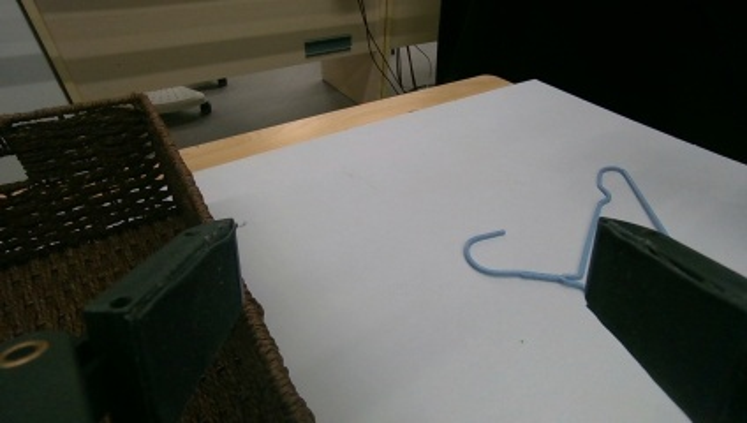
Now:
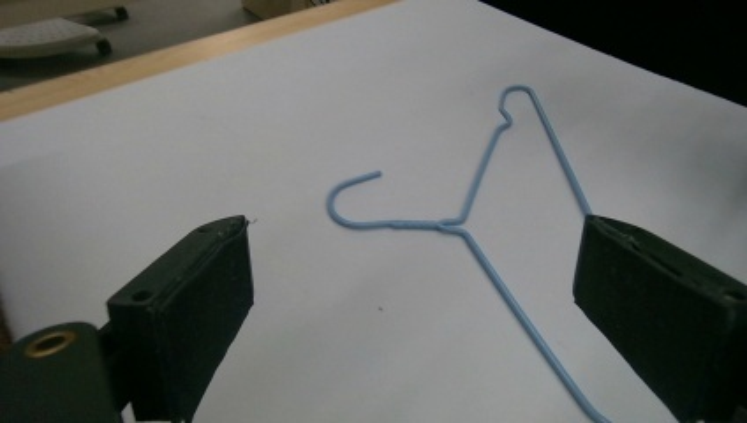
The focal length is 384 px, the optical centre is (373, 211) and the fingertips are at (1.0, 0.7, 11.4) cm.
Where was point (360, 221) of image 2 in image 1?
[494, 268]
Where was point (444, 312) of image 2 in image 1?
[577, 350]
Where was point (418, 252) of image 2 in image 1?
[546, 299]
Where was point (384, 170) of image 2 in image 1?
[507, 229]
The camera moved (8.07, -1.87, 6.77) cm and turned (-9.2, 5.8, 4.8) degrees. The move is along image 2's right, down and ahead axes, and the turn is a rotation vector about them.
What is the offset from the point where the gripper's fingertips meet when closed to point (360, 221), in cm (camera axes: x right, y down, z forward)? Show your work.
Match in image 1: (494, 268)
Lens distortion: small
With the camera's turn undone = (494, 268) rotated by (9.2, -5.8, -4.8) degrees = (453, 197)
Shift in x = 453 - 360 = 93 px
Pixels from centre = 453 - 373 = 80 px
Depth = (focal length * move right - pixels from centre * move ahead) / shift = (384 * 8.07 - 80 * 6.77) / 93 = (3098.88 - 541.6) / 93 = 2557.28 / 93 = 27.5 cm
Right of the camera = (x - centre x) * depth / focal length = (360 - 373) * 27.5 / 384 = -0.9 cm
Down from the camera = (y - centre y) * depth / focal length = (221 - 211) * 27.5 / 384 = 0.7 cm
Offset = (right, down, depth) - fingertips = (-0.9, 0.7, 27.5) - (1.0, 0.7, 11.4) = (-1.9, 0.0, 16.1) cm
Would closing now pinch that exact spot? no
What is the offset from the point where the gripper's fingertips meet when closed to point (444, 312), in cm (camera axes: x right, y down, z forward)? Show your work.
Match in image 1: (577, 350)
Lens distortion: small
With the camera's turn undone = (577, 350) rotated by (9.2, -5.8, -4.8) degrees = (530, 265)
Shift in x = 530 - 444 = 86 px
Pixels from centre = 530 - 373 = 157 px
Depth = (focal length * move right - pixels from centre * move ahead) / shift = (384 * 8.07 - 157 * 6.77) / 86 = (3098.88 - 1062.89) / 86 = 2035.99 / 86 = 23.7 cm
Right of the camera = (x - centre x) * depth / focal length = (444 - 373) * 23.7 / 384 = 4.4 cm
Down from the camera = (y - centre y) * depth / focal length = (312 - 211) * 23.7 / 384 = 6.2 cm
Offset = (right, down, depth) - fingertips = (4.4, 6.2, 23.7) - (1.0, 0.7, 11.4) = (3.4, 5.5, 12.3) cm
Would closing now pinch that exact spot? no
